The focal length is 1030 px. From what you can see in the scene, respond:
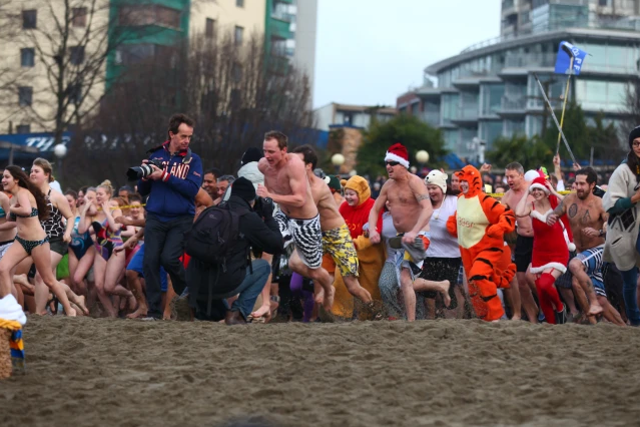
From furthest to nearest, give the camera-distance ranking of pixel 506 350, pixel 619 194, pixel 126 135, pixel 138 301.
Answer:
pixel 126 135, pixel 138 301, pixel 619 194, pixel 506 350

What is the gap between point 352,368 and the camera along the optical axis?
776cm

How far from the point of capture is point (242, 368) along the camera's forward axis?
791cm

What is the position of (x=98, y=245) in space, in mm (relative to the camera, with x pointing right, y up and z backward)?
(-3168, -451, -14850)

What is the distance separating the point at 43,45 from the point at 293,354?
175 feet

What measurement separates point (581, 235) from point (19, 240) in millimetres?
6598

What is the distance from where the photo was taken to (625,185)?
10517mm

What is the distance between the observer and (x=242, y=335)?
9322mm

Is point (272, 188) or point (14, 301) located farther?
point (272, 188)

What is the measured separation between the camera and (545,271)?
1199cm

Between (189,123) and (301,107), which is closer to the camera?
(189,123)

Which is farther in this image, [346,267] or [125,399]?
[346,267]

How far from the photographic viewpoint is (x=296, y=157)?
1117 centimetres

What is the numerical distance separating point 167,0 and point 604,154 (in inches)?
974

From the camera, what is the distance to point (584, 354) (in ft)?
27.1

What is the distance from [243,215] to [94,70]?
33.0 m

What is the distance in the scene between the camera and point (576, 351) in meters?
8.35

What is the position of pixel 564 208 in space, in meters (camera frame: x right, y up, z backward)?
(2.88, 0.05, -12.09)

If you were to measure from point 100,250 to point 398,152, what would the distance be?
5170 mm

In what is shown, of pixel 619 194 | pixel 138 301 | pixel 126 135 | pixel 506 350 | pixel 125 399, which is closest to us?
pixel 125 399

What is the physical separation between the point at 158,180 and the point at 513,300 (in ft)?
16.7

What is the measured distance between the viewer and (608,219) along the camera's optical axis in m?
10.9

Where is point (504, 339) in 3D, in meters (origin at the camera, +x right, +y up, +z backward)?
(1.58, -1.08, -8.82)
